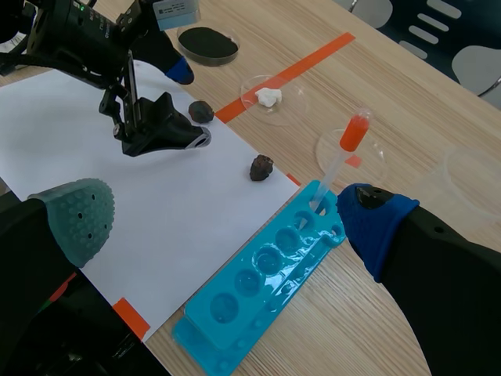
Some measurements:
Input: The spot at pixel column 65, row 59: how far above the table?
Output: 9.8 centimeters
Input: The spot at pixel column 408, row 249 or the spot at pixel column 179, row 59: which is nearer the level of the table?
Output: The spot at pixel column 179, row 59
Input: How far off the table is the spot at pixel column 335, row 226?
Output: 7.1 centimeters
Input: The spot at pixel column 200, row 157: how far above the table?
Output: 0.0 centimeters
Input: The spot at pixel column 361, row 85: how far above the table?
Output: 0.0 centimeters
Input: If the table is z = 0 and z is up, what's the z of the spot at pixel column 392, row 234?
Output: 20.1 centimeters
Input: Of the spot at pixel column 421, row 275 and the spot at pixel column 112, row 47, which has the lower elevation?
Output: The spot at pixel column 112, row 47
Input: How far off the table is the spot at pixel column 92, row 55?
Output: 9.9 centimeters
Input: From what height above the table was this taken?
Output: 27.8 centimeters
